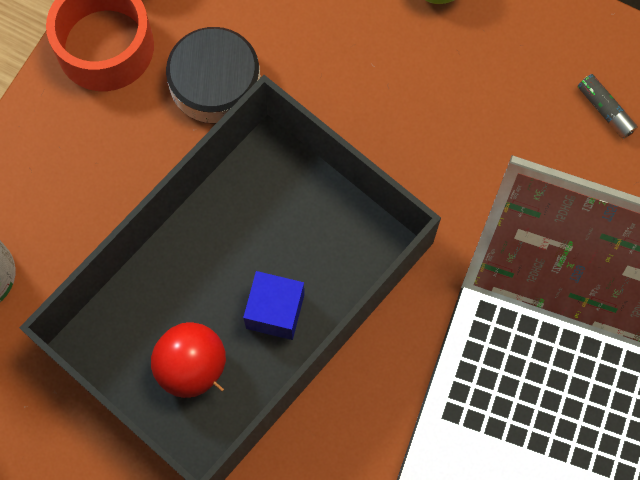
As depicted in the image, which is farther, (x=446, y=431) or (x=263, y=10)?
(x=263, y=10)

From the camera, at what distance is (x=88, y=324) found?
42.13 inches

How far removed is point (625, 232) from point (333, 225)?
0.274m

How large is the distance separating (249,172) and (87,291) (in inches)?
7.18

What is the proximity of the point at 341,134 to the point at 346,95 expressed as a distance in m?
0.039

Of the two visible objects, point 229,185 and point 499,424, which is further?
point 229,185

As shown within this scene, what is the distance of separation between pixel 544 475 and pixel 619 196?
25.9 cm

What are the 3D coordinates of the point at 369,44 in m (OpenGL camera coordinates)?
(0.047, 0.185, -1.153)

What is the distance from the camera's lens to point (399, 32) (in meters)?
1.156

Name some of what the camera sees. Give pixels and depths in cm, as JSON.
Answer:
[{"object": "battery", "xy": [607, 106], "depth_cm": 111.6}]

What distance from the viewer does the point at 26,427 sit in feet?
3.433

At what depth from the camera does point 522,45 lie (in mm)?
1153

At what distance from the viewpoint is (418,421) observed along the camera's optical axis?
1.037 meters

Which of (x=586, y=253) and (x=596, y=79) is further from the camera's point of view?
(x=596, y=79)

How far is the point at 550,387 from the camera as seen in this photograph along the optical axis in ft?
3.426

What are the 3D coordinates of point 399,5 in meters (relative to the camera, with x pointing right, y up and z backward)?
(0.076, 0.224, -1.165)

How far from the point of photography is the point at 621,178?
43.84 inches

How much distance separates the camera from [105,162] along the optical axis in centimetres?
111.8
